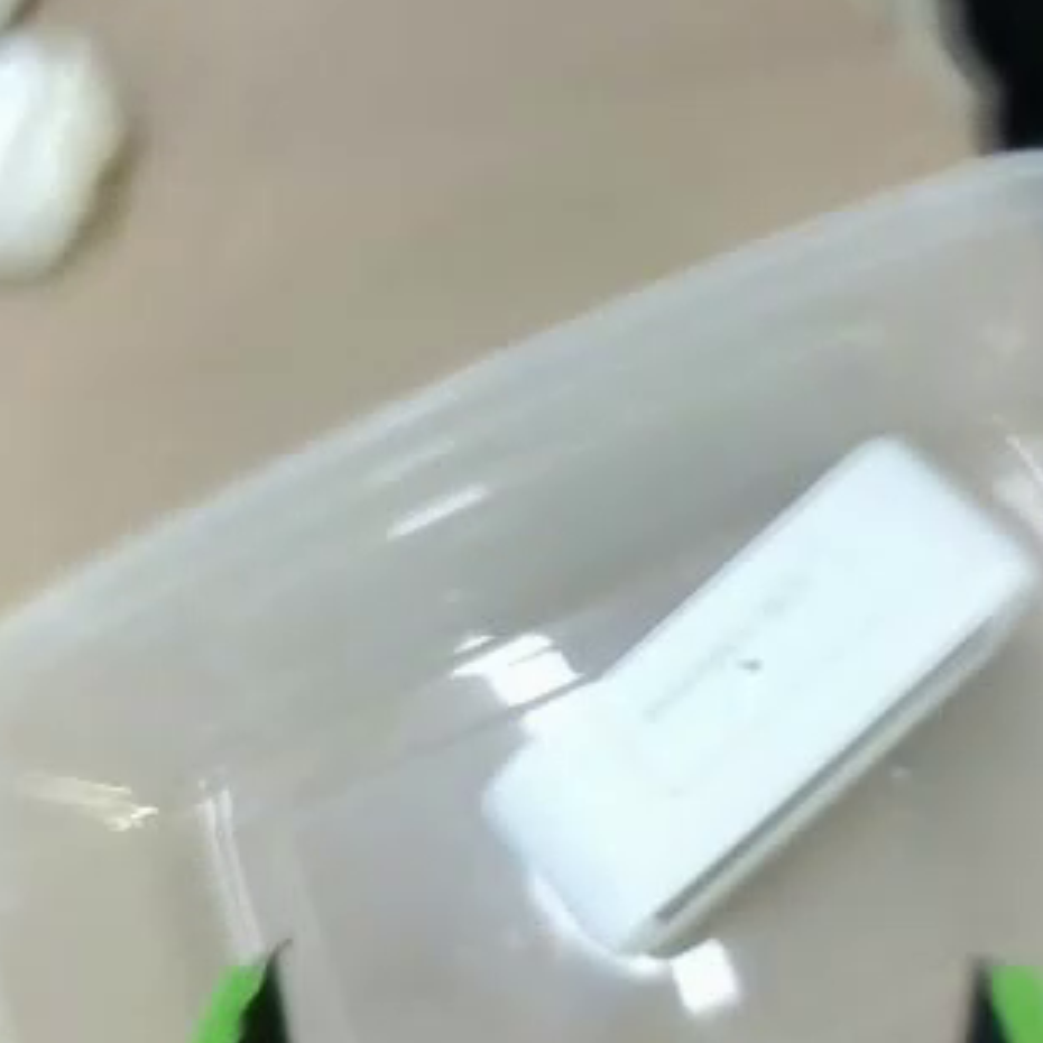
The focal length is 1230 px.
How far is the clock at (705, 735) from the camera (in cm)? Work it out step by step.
True span ≈ 13.1 cm
Endpoints: (546, 884), (964, 495)
Span in the image = √((964 - 546)² + (884 - 495)²) = 571 px
Distance = focal length × true span / span in the image = 1230 × 13.1 / 571 = 28.2 cm
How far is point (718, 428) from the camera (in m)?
0.30
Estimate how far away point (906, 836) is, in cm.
31.9
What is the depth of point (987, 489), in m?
0.34
